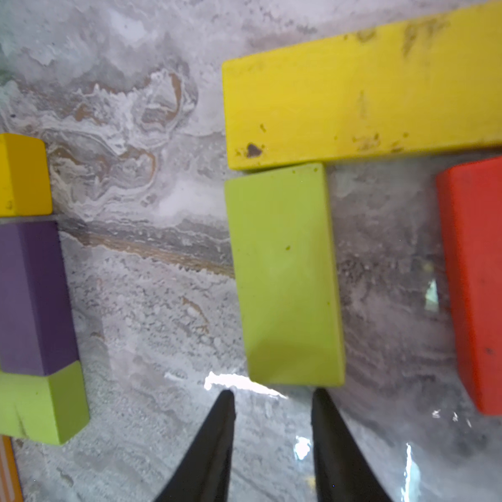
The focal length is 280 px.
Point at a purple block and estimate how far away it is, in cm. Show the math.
Location: (20, 258)
Endpoints: (13, 223), (39, 375)
Apparent span = √((39 − 13)² + (375 − 223)²) = 154 px
Real span ≈ 5.9 cm
Distance = focal length × real span / apparent span = 280 × 5.9 / 154 = 10.7 cm
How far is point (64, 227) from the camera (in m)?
0.12
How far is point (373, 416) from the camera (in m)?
0.10
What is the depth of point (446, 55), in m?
0.07
